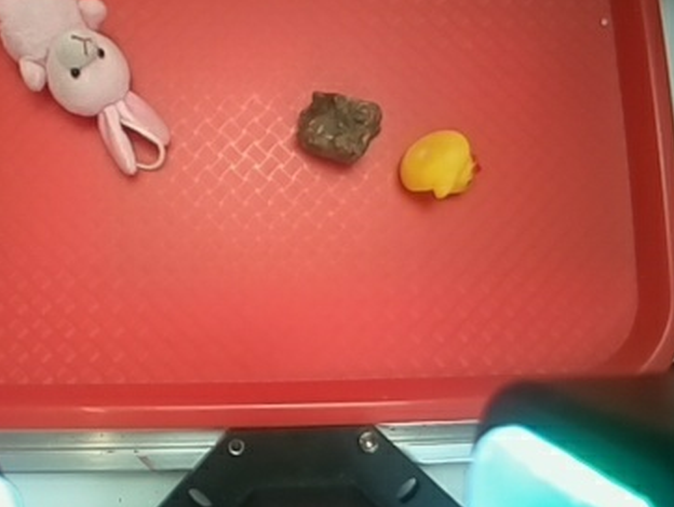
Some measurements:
Query: How far does the camera sit from the duck seen at (436, 164)?
Result: Close to 0.290 metres.
Query: Between the spot at (313, 86) and the duck seen at (436, 164), what's the distance?
Result: roughly 0.071 metres
Query: Roughly how far is the spot at (166, 38) from the spot at (6, 293) in the actual scene?
Result: Somewhere around 0.146 metres.
Query: Now find how far the spot at (544, 179) is from the spot at (328, 332).
Result: Estimated: 0.131 metres.
Query: What's the length of the vector from the spot at (488, 314) to the spot at (202, 168)?
Result: roughly 0.155 metres
